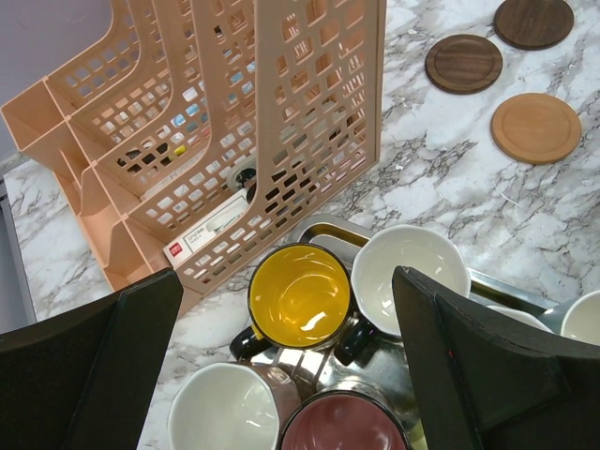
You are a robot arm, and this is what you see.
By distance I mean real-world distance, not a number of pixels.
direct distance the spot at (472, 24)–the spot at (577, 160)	223 millimeters
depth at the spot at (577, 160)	388 millimeters
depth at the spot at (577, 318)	253 millimeters
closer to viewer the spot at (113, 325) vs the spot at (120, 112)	the spot at (113, 325)
